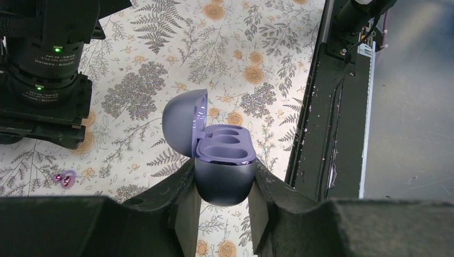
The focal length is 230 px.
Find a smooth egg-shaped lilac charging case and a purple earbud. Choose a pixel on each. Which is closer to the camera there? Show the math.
Smooth egg-shaped lilac charging case: pixel (216, 144), depth: about 10.8 cm
Purple earbud: pixel (63, 179), depth: about 33.9 cm
Depths: 10.8 < 33.9
Closer: smooth egg-shaped lilac charging case
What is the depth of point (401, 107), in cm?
48.8
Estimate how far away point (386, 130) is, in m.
0.462
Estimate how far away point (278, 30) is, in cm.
50.8
